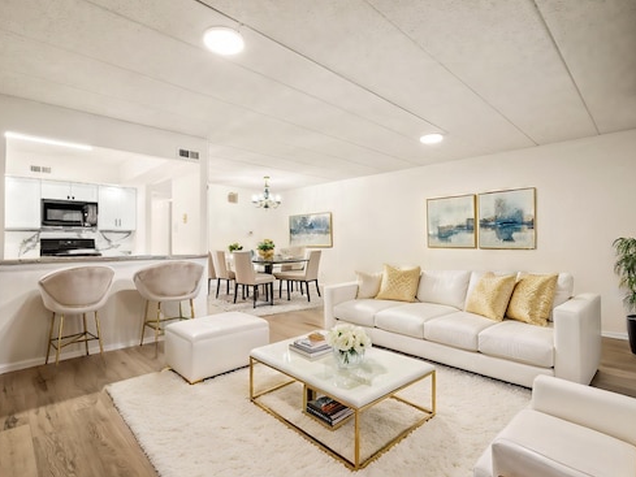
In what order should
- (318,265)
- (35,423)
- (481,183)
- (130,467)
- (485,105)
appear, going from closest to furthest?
1. (130,467)
2. (35,423)
3. (485,105)
4. (481,183)
5. (318,265)

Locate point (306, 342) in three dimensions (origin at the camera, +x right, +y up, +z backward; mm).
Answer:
(-104, -803, -2611)

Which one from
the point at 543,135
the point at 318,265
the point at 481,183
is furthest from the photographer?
the point at 318,265

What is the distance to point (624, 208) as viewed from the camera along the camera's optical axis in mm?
4291

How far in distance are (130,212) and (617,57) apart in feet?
22.5

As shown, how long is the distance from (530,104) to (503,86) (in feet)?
2.03

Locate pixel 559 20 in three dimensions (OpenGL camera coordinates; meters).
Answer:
(1.41, 1.29, -2.08)

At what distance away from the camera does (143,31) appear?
2.03m

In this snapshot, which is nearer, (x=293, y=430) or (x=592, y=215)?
(x=293, y=430)

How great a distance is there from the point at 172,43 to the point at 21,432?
8.87 feet

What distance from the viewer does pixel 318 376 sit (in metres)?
2.15

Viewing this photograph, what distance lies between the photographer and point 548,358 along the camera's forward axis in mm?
2758

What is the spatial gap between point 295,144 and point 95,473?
4.02 m

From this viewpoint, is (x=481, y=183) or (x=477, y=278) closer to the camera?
(x=477, y=278)

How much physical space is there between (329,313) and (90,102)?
3.39 metres

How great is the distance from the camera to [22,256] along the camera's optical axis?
17.0ft

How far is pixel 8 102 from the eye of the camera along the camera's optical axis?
9.57ft

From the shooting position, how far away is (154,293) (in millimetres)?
3550

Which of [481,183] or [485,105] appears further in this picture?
[481,183]

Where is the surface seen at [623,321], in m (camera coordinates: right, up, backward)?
(3.67, -1.00, -4.36)

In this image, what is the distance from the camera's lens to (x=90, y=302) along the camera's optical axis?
3.11 meters

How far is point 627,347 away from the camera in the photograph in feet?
13.2

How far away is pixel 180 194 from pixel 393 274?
3.33m
